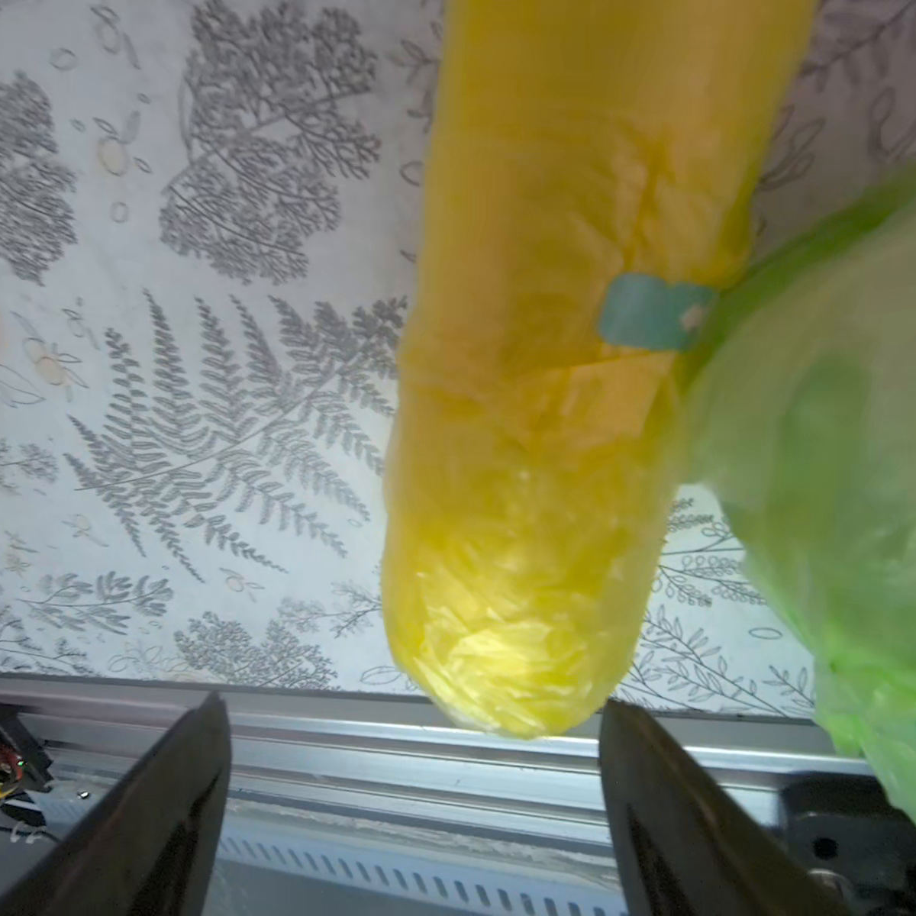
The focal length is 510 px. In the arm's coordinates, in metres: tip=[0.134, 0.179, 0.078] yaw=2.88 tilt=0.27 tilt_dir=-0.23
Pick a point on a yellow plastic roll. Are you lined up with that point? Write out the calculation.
Yellow plastic roll: pixel (604, 112)
Going straight down, the gripper lands at: (434, 662)
Gap right in the image ≈ 0.020 m
Gap up in the image ≈ 0.094 m
Image right, in the arm's axes = (cos(yaw), sin(yaw)) = (cos(2.88), sin(2.88)) = (-0.966, 0.259)
Image up, in the arm's axes = (-sin(yaw), cos(yaw)) = (-0.259, -0.966)
Move = gap right * image right + gap up * image up = 0.020 * (-0.966, 0.259) + 0.094 * (-0.259, -0.966) = (-0.044, -0.086) m
Goal = tip + move = (0.134, 0.179) + (-0.044, -0.086) = (0.090, 0.093) m
Distance to move = sqrt((-0.044)^2 + (-0.086)^2) = 0.097 m
Lined up (within 0.02 m)? 0.097 >= 0.02, so no
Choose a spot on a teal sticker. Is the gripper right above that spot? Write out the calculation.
Teal sticker: pixel (656, 313)
Going straight down, the gripper lands at: (434, 662)
Gap right in the image ≈ 0.032 m
Gap up in the image ≈ 0.070 m
Image right, in the arm's axes = (cos(yaw), sin(yaw)) = (cos(2.88), sin(2.88)) = (-0.966, 0.259)
Image up, in the arm's axes = (-sin(yaw), cos(yaw)) = (-0.259, -0.966)
Move = gap right * image right + gap up * image up = 0.032 * (-0.966, 0.259) + 0.070 * (-0.259, -0.966) = (-0.049, -0.059) m
Goal = tip + move = (0.134, 0.179) + (-0.049, -0.059) = (0.085, 0.120) m
Distance to move = sqrt((-0.049)^2 + (-0.059)^2) = 0.077 m
Lined up (within 0.02 m)? 0.077 >= 0.02, so no
